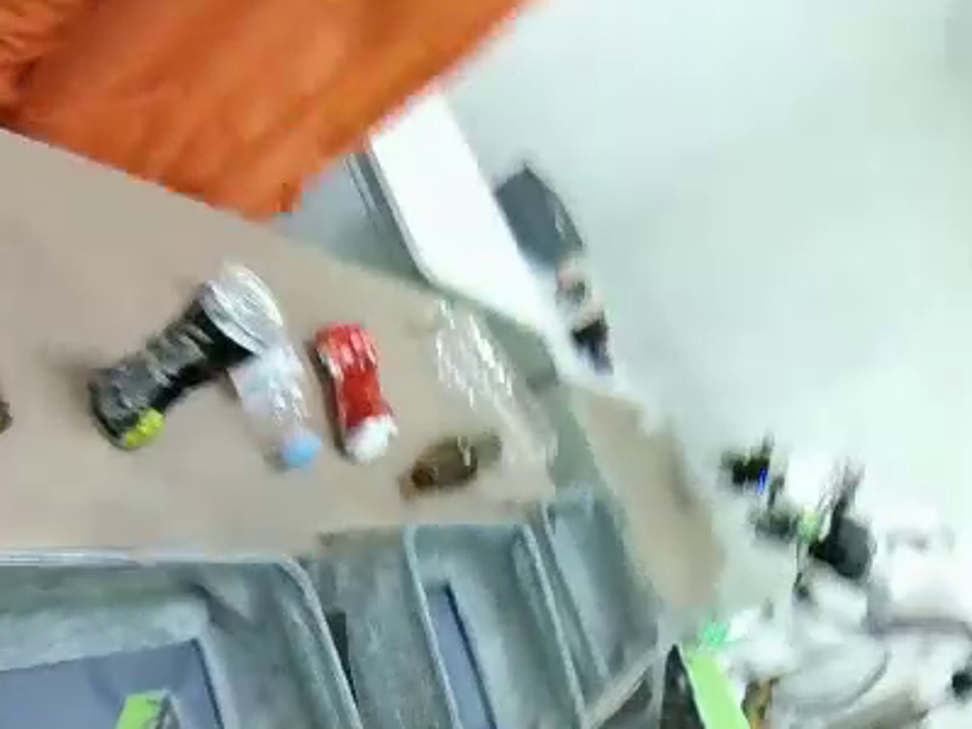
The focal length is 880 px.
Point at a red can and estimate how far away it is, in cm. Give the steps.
Pixel: (352, 386)
Opposite edges: (334, 323), (374, 456)
Apparent size = √((374 − 334)² + (456 − 323)²) = 139 px
Physical size ≈ 13.1 cm
Distance = focal length × physical size ÷ apparent size = 880 × 13.1 ÷ 139 = 82.9 cm
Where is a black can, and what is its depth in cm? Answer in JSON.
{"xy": [159, 369], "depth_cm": 51.1}
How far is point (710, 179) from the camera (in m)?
3.352
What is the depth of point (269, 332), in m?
0.503
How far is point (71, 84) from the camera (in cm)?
68.4
